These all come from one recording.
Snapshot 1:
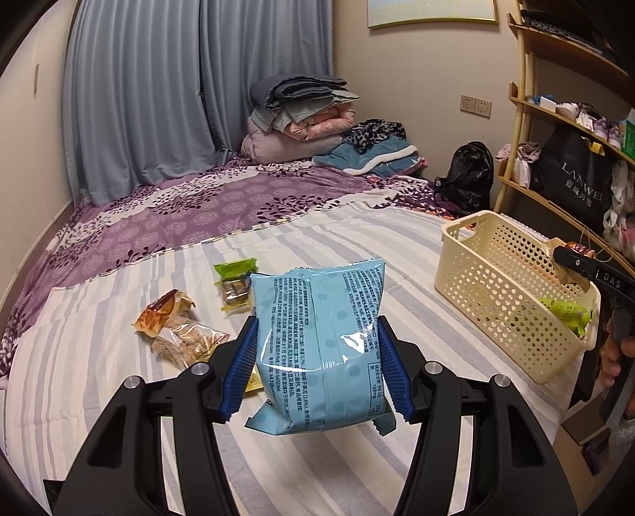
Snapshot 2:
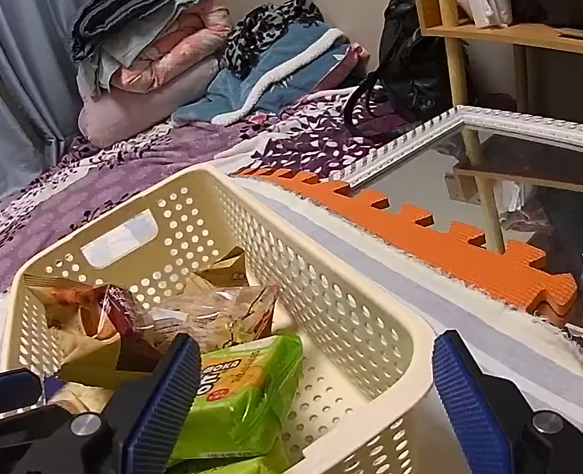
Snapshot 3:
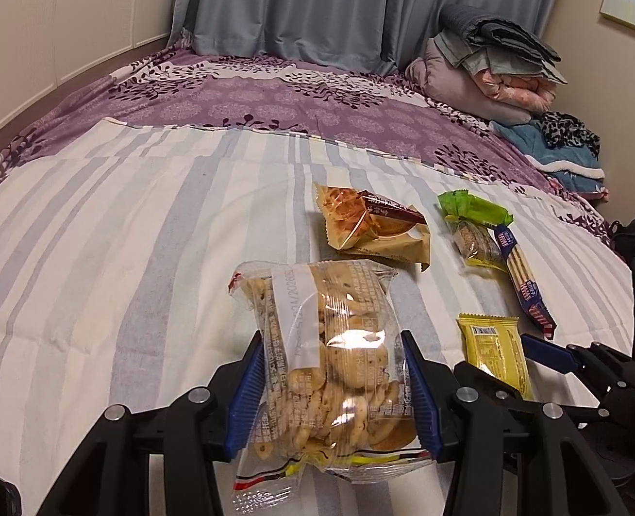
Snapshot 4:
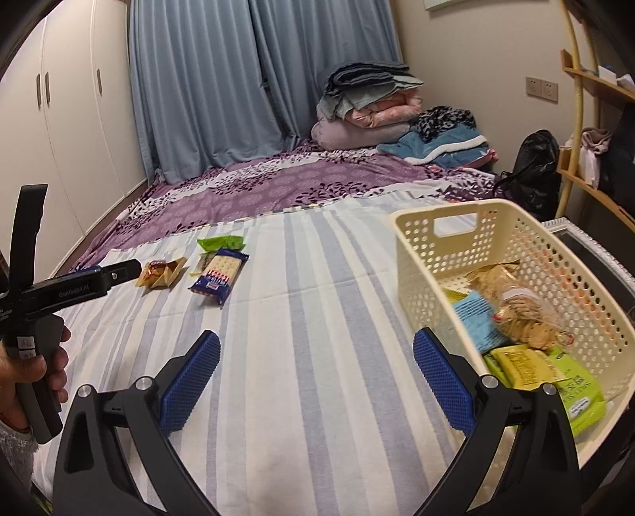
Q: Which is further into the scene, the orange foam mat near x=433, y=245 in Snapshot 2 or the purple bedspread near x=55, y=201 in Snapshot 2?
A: The purple bedspread
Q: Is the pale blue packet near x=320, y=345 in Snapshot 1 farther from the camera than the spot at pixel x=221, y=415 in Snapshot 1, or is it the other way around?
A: The pale blue packet near x=320, y=345 in Snapshot 1
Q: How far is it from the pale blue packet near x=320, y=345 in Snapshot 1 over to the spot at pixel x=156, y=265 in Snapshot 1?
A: ~62.0 cm
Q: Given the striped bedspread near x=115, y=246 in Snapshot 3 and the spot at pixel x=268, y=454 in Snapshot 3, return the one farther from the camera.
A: The striped bedspread near x=115, y=246 in Snapshot 3
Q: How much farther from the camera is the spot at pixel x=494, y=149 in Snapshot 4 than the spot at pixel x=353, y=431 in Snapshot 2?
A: 77.1 cm
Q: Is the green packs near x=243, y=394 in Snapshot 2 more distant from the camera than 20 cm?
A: Nope
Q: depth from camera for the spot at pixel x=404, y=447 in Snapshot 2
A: ~15.4 cm
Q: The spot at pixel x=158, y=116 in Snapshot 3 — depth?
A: ~53.4 cm
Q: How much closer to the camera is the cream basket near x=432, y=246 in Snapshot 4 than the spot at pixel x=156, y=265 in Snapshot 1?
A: 27.7 cm
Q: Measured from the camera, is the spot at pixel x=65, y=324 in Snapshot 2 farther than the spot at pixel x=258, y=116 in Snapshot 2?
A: Nope
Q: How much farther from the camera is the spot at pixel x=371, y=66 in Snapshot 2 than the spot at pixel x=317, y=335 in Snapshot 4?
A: 92.7 cm
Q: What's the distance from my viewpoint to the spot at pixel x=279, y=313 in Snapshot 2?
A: ~32.1 cm
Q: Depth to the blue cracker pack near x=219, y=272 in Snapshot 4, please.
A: ~35.7 cm
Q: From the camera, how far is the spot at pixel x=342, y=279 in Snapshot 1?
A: ~13.1 cm
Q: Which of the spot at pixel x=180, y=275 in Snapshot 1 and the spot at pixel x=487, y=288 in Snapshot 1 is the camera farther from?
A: The spot at pixel x=180, y=275 in Snapshot 1
